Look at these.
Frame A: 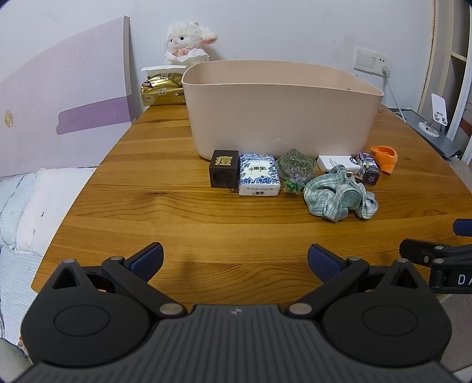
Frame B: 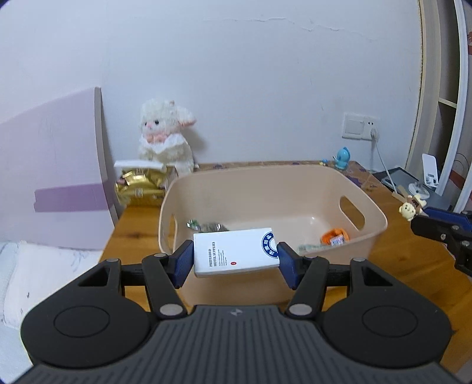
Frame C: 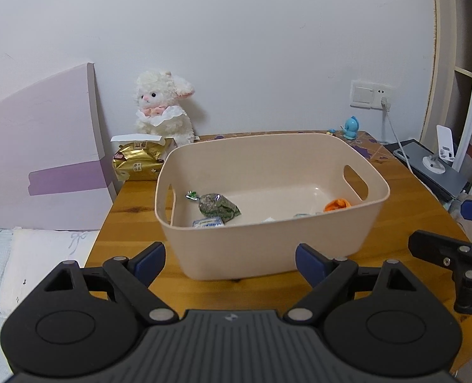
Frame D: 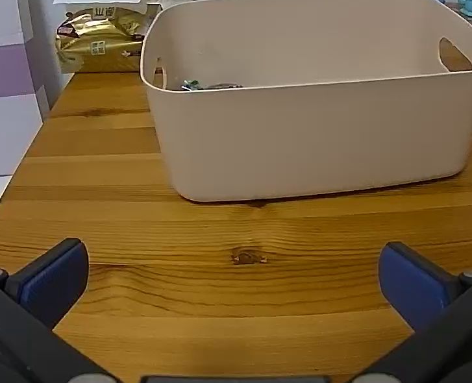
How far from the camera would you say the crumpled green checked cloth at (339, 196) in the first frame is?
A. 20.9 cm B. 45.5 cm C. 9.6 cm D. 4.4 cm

A.

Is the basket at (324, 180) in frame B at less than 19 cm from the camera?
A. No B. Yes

A.

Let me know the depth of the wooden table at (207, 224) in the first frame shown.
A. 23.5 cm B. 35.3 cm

A.

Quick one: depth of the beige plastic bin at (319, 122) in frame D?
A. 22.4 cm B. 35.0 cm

B.

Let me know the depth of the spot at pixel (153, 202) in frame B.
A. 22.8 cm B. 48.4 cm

B.

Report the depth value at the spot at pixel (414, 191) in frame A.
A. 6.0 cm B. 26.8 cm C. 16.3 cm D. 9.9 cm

B.

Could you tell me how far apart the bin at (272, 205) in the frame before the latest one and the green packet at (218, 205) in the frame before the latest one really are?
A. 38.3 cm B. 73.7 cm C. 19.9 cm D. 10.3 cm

D.

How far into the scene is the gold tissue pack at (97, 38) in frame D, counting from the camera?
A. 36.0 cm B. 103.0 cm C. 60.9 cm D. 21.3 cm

C.

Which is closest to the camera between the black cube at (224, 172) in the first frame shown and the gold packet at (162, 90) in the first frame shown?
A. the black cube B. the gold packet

A.

